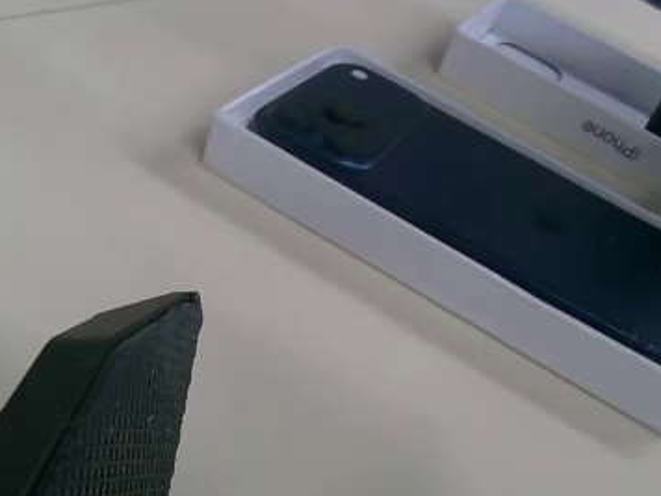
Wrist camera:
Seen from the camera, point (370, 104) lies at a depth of 0.265 metres.
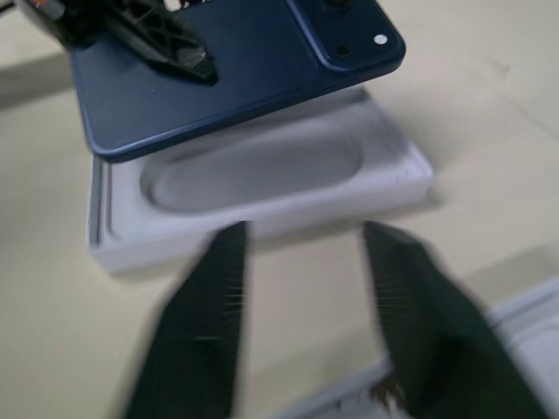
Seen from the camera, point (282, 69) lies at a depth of 0.172 metres.
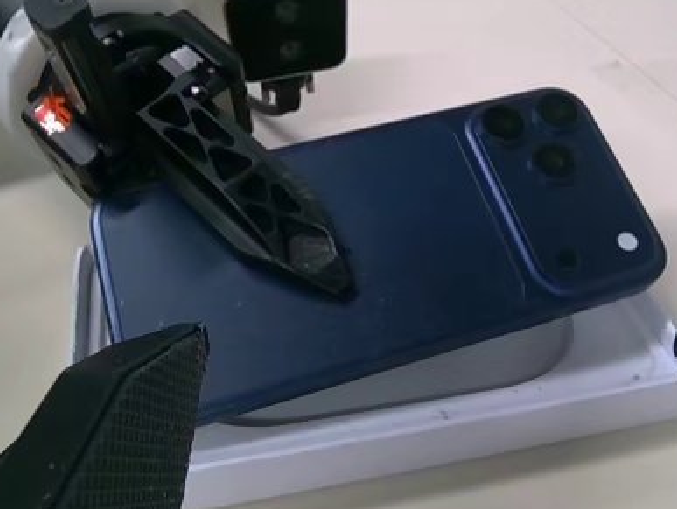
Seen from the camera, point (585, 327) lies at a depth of 0.228 metres.
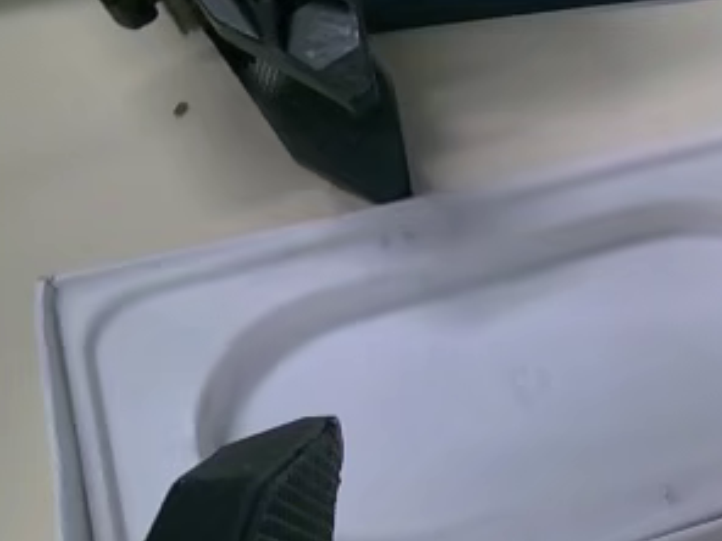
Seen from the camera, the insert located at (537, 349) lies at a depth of 0.210 metres.
